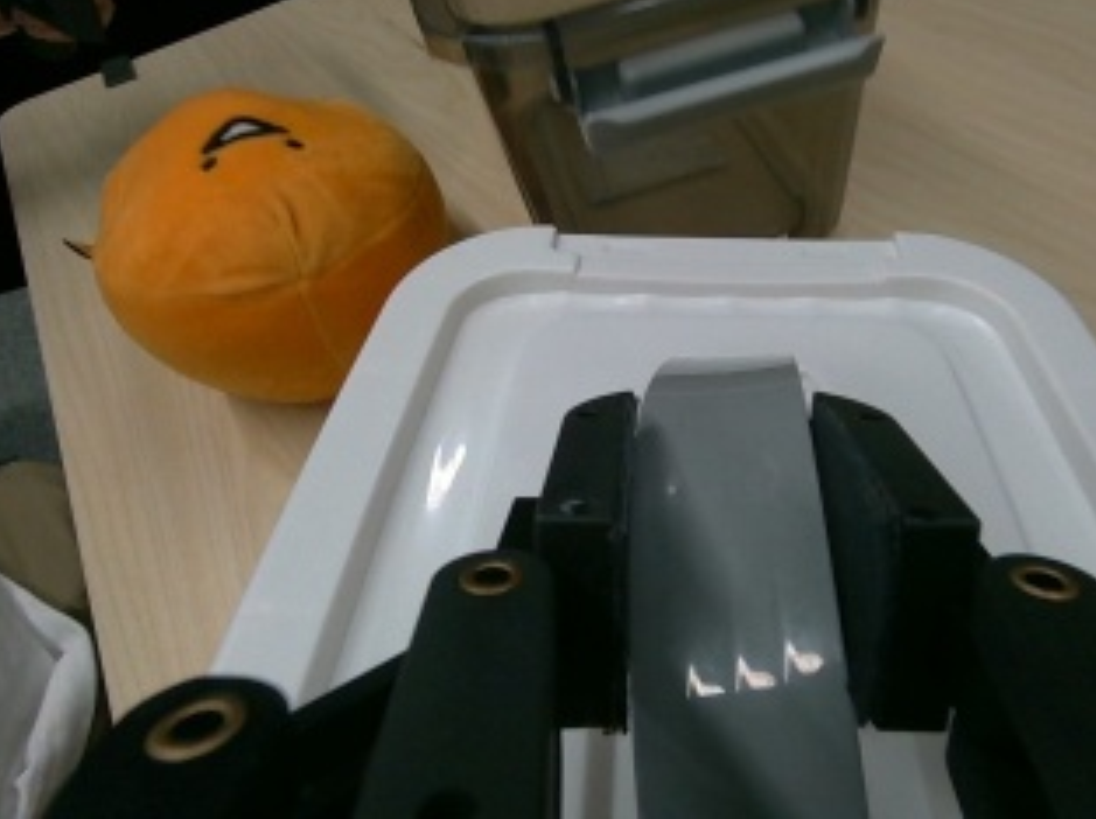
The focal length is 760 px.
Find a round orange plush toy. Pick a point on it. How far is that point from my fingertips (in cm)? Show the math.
Where the fingertips would meet: at (707, 457), depth ~ 11.2 cm
Round orange plush toy: at (274, 211), depth ~ 23.9 cm
Forward = object depth - fingertip depth = 23.9 - 11.2 = 12.7 cm
Right of the fingertips ~ -12.6 cm
Down from the fingertips ~ -6.8 cm
Straight-line distance = sqrt(forward**2 + right**2 + down**2) = sqrt(12.7**2 + (-12.6)**2 + (-6.8)**2) = 19.1 cm
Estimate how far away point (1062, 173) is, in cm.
33.9
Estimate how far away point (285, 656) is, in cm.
10.3
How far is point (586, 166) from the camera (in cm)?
26.2
